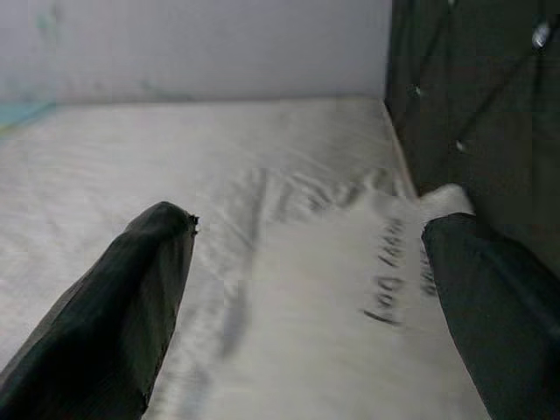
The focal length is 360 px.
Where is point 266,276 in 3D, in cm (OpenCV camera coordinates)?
(-1.5, 7.3, 37.9)

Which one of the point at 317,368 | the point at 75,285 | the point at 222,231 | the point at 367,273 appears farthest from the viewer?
the point at 222,231

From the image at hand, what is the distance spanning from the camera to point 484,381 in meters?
0.078

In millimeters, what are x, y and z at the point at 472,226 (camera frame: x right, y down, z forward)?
(47, 4, 87)

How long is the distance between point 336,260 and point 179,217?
31.1 cm

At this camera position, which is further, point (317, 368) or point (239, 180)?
point (239, 180)

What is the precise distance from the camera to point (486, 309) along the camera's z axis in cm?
7.5

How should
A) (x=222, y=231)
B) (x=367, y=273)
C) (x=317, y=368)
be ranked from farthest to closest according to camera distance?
(x=222, y=231) > (x=367, y=273) > (x=317, y=368)

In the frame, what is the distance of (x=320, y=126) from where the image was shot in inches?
38.89

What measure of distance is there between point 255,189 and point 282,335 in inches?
19.63

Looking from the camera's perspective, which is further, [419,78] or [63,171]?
[63,171]

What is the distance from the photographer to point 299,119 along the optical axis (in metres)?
1.038

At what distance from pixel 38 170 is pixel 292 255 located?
0.865 m

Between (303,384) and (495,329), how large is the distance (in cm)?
24.1

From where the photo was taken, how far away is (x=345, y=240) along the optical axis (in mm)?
413

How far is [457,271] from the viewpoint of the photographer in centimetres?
8.7

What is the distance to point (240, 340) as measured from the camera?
0.315 meters

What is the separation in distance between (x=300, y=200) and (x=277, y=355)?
0.464 meters

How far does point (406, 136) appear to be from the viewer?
80.9 cm

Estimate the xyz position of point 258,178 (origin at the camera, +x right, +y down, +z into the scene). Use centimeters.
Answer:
(-5.0, -6.6, 81.6)

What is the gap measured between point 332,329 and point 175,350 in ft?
0.917

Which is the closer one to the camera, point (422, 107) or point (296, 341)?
point (296, 341)

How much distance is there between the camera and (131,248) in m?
0.071
